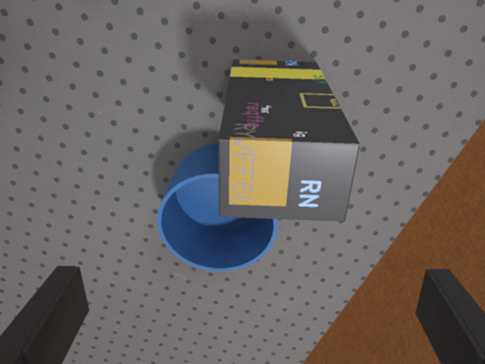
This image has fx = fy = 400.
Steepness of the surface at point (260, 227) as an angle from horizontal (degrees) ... 87
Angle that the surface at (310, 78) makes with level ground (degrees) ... 90
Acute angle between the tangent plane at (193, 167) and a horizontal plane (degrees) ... 88
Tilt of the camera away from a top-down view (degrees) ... 31
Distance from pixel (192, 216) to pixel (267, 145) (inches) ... 8
